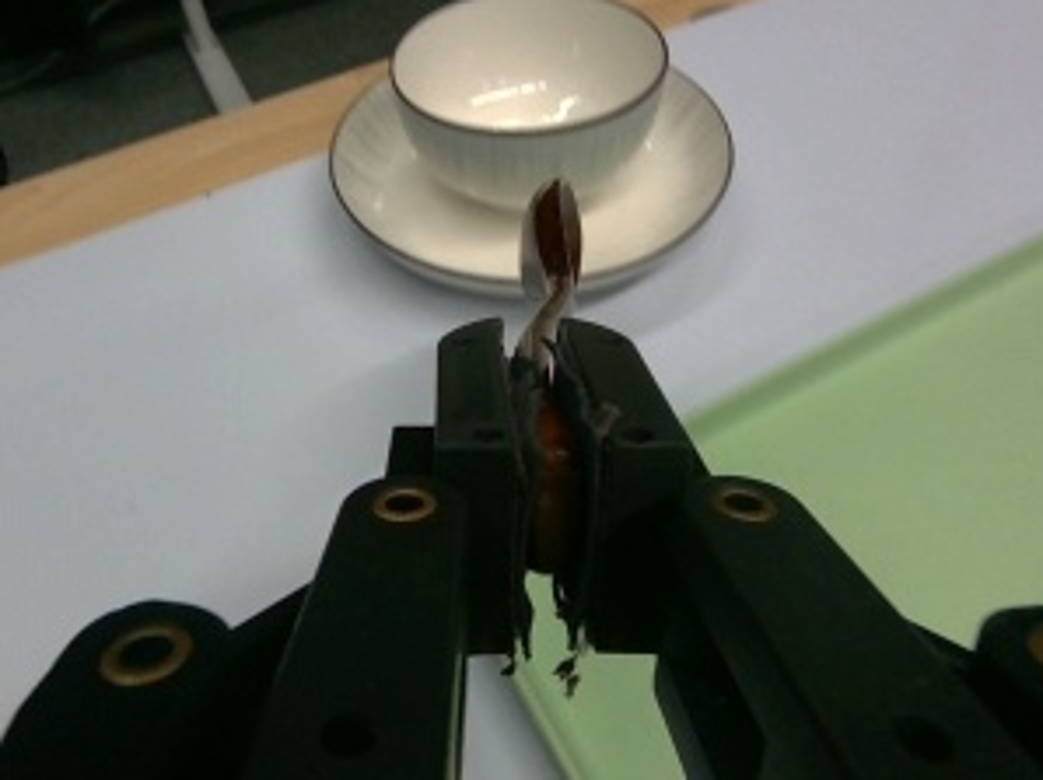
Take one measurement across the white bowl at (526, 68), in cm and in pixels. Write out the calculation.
Real size ≈ 11.1 cm
Opposite edges: (400, 97), (659, 97)
Size in the image = 659 − 400 = 259 px
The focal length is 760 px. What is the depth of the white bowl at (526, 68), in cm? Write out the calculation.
Depth = focal length × real size / size in the image = 760 × 11.1 / 259 = 32.6 cm
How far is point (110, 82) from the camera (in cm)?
161.6
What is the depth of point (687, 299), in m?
0.318
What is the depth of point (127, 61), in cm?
166.5
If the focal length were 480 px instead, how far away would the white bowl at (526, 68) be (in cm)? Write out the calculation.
Depth = focal length × real size / size in the image = 480 × 11.1 / 259 = 20.6 cm
